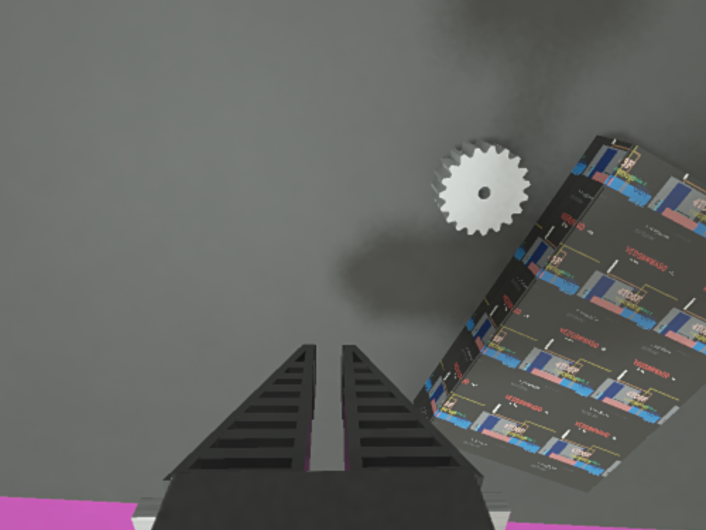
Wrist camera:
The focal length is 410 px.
<question>Of the two, the gear at pixel (473, 177) and the surface at (170, 235), which is closest to the camera?</question>
<answer>The gear at pixel (473, 177).</answer>
<question>Could you tell me how far apart the surface at (668, 102) and the book at pixel (610, 317) really are?</question>
<answer>10.7 centimetres.</answer>
<question>What is the depth value of the book at pixel (610, 317)?</question>
<answer>21.2 centimetres.</answer>
<question>How far away does the surface at (630, 289) sit from the point where this was shot?</question>
<answer>20.5 centimetres.</answer>
